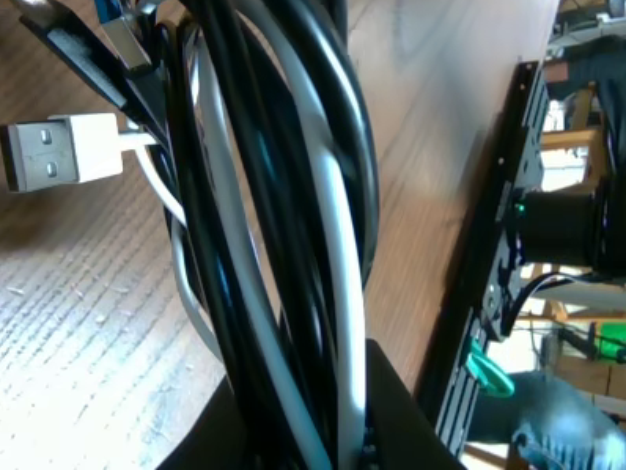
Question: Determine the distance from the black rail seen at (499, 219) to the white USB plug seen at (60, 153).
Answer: approximately 37.6 cm

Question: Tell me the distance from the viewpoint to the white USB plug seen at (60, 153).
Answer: approximately 12.2 cm

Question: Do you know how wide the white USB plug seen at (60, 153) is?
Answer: approximately 1.7 cm

